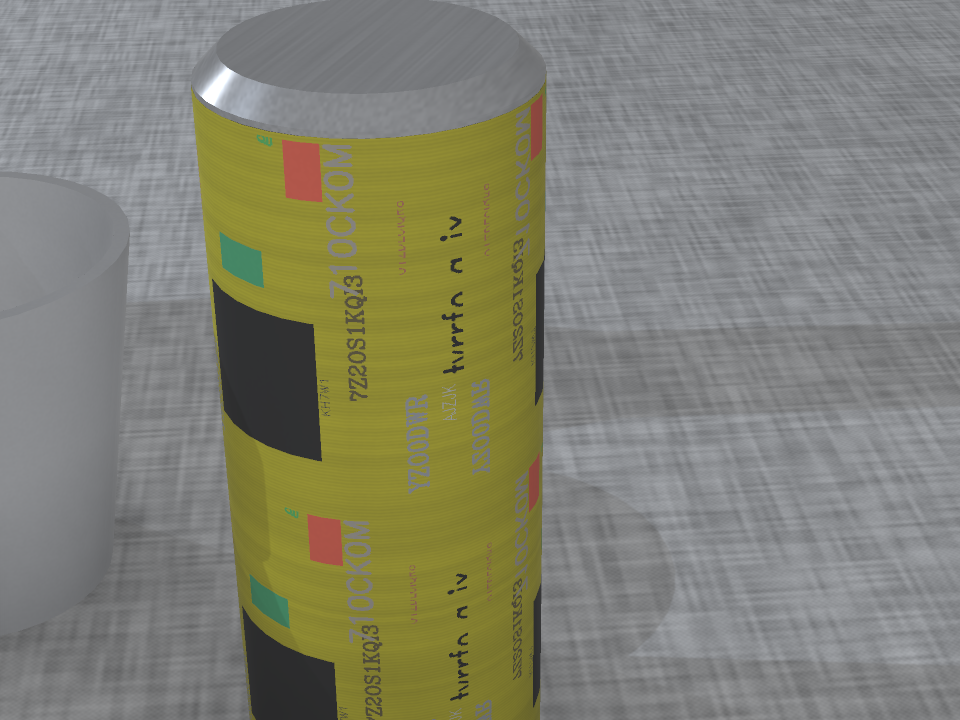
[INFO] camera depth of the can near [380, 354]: 25 cm
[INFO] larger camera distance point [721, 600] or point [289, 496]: point [721, 600]
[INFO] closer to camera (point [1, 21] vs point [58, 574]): point [58, 574]
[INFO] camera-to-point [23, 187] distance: 37 cm
